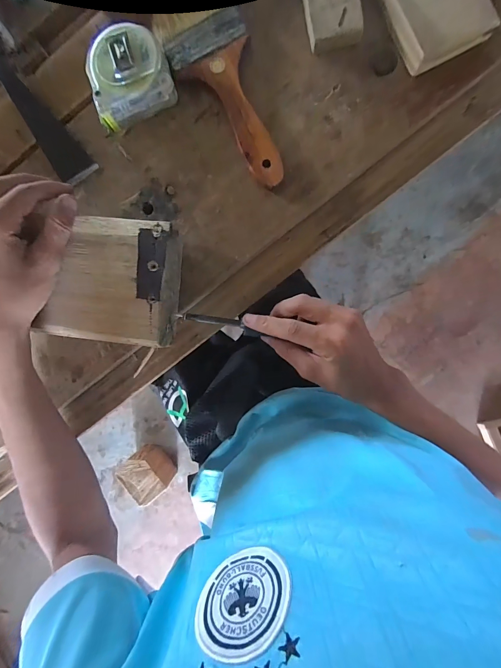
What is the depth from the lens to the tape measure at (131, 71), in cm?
27.1
